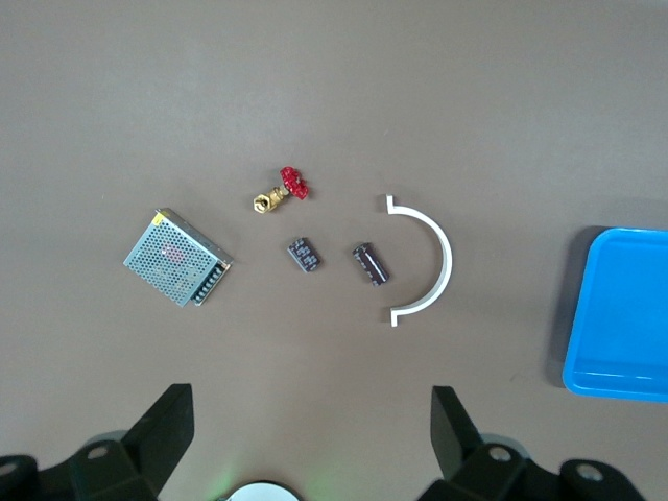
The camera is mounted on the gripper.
How far left or right, up or down, and forward or back must the fingertips move to reach the small dark component block near (365,255), in millimetres? A rough figure will do. Use signs: + is right and up and forward.

[+51, +24, +430]

